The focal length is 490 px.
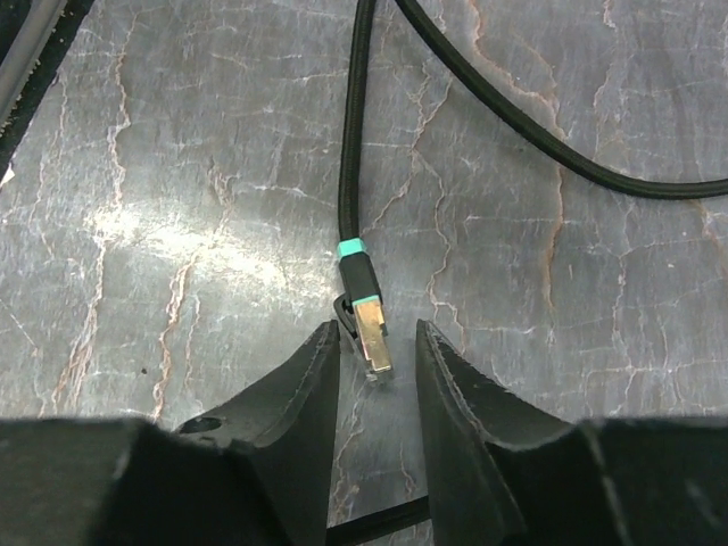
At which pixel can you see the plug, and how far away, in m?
[361, 298], 0.143 m

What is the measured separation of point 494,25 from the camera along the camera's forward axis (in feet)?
0.632

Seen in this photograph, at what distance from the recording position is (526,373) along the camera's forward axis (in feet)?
0.535

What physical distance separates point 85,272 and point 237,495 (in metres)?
0.128

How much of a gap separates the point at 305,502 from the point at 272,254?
0.097 m

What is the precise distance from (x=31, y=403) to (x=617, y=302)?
0.629 feet

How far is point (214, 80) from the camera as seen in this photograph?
174 millimetres

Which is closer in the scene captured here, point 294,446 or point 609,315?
point 294,446

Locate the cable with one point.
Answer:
(355, 137)

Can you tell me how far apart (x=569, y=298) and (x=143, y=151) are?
0.505 ft

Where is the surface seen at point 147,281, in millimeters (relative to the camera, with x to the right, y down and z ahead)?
(-68, 3, 156)

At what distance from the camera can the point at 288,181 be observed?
169 millimetres

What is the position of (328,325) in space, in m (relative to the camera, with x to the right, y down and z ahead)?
(-0.010, 0.015, 0.137)

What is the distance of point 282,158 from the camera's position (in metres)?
0.170

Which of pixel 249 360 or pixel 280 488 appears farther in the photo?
pixel 249 360

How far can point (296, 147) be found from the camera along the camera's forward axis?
17.2 cm

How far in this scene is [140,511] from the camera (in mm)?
34

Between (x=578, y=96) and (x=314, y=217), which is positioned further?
(x=578, y=96)

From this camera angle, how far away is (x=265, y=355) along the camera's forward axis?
155 millimetres
